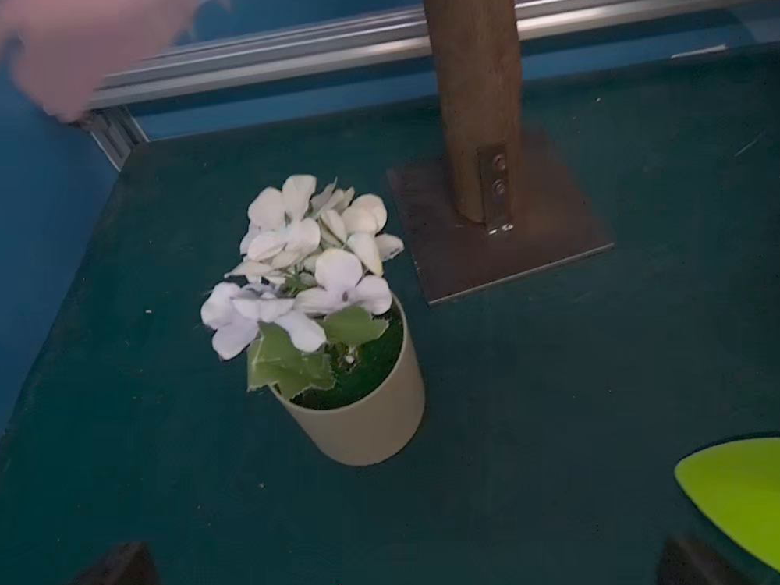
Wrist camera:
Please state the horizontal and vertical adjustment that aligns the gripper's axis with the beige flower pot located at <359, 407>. To line the gripper up with the beige flower pot located at <359, 407> in its own frame, it should move 25 millimetres left and 102 millimetres down.
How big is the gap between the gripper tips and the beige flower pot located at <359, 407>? Around 171 millimetres to the beige flower pot located at <359, 407>.
